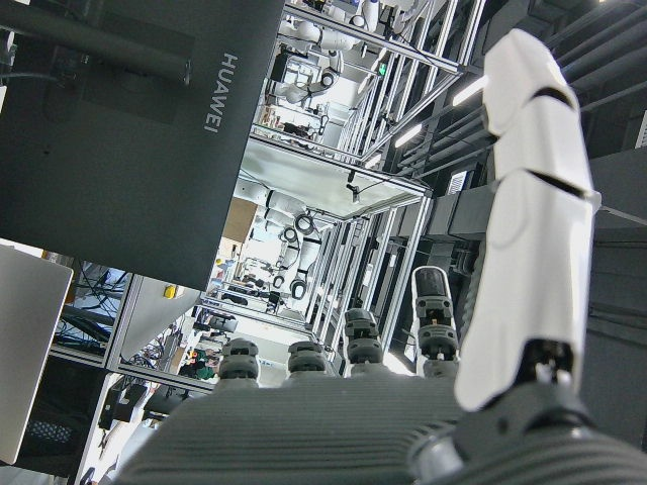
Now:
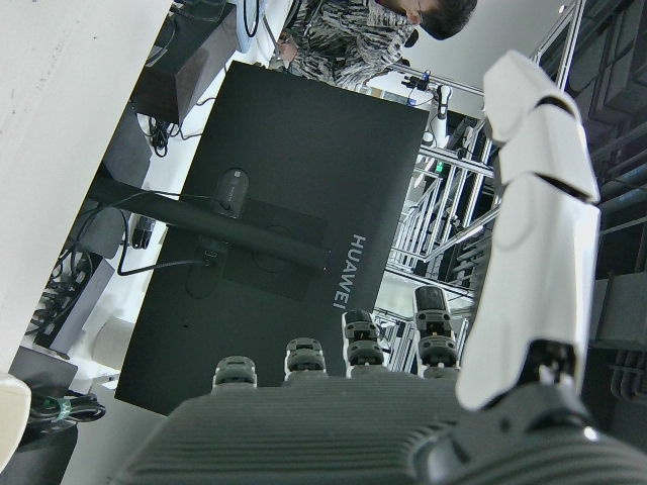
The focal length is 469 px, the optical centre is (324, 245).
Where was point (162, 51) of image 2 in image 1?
out of view
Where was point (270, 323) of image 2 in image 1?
[138, 148]
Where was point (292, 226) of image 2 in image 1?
[157, 44]
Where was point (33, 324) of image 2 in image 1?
out of view
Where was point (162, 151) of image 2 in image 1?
out of view
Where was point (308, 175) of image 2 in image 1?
out of view
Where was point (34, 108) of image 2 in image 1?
out of view
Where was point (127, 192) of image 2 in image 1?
out of view
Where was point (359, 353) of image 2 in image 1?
on the gripper
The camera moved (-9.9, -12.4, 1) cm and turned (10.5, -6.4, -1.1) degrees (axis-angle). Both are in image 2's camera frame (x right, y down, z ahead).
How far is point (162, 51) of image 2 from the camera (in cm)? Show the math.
In image 1: out of view, so can't triangulate
Estimated depth ≈ 62.1 cm
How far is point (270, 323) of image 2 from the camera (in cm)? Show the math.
In image 1: (138, 148)
Lens distortion: small
Without the rotation = (138, 148) rotated by (-10.5, 6.4, 1.1) degrees = (200, 234)
Parallax in y = 234 - 323 = -89 px
Pixels from centre = 234 - 245 = -11 px
Depth = (focal length * move down - pixels from centre * move ahead) / parallax = (469 * (-12.4) - (-11) * 1) / (-89) = (-5815.6 - (-11)) / (-89) = -5804.6 / (-89) = 65.2 cm
